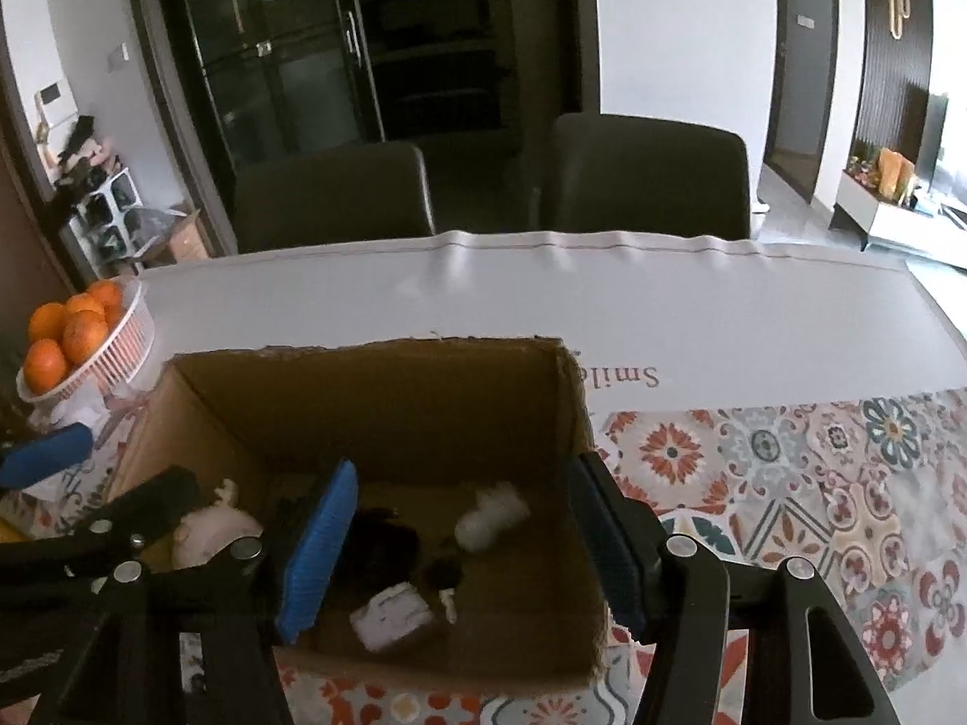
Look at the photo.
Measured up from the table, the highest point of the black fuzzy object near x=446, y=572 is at 1.6 centimeters.
